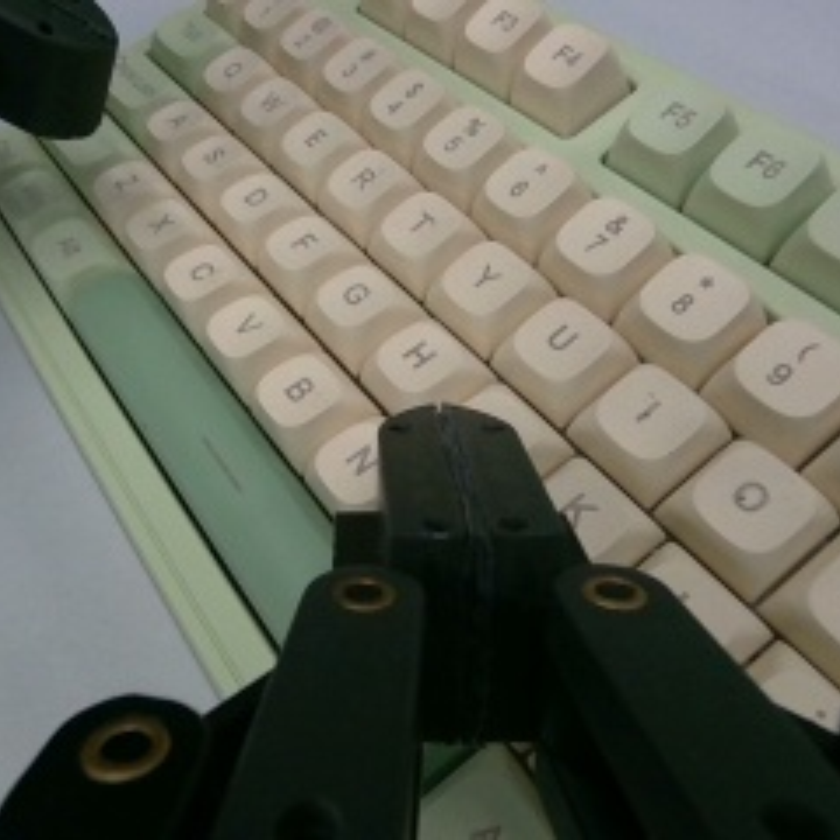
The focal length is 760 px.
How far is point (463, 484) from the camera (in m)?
0.084
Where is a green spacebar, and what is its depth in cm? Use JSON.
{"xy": [264, 519], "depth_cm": 12.2}
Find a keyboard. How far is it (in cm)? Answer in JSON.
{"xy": [404, 201], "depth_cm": 14.9}
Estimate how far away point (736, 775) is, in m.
0.047
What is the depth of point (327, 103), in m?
0.175
